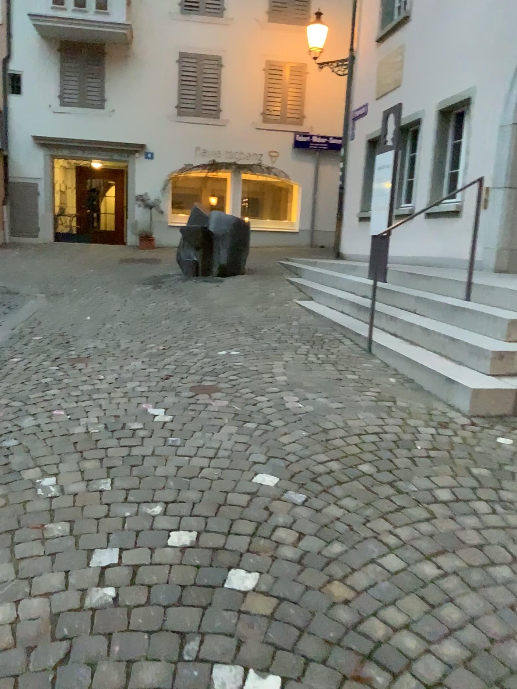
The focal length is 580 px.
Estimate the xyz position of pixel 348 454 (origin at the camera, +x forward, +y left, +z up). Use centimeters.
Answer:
(297, -46, -56)

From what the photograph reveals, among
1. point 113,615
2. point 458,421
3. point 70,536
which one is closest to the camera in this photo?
point 113,615

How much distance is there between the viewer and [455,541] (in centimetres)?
223

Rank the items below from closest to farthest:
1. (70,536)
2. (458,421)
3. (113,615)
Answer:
(113,615)
(70,536)
(458,421)

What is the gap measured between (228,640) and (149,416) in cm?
180

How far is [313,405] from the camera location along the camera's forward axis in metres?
3.66

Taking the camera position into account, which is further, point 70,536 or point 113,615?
point 70,536

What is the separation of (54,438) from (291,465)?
124 centimetres

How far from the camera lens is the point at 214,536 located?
2.23 metres

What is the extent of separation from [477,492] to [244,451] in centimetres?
111

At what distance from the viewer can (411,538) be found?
88.3 inches

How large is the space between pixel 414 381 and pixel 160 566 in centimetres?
265

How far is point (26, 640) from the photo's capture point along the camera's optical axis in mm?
1670

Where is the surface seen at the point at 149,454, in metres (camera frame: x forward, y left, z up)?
(2.88, 0.54, -0.55)

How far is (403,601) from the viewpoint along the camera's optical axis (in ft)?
6.21

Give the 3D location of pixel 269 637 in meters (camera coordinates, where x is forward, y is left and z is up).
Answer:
(1.73, -0.03, -0.87)

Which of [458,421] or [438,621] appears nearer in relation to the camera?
[438,621]

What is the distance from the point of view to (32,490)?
2.48 m

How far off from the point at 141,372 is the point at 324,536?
2.29 metres

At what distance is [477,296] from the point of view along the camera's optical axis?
15.4 feet

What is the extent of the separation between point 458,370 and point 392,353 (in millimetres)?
787

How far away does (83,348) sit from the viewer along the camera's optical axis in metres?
4.79
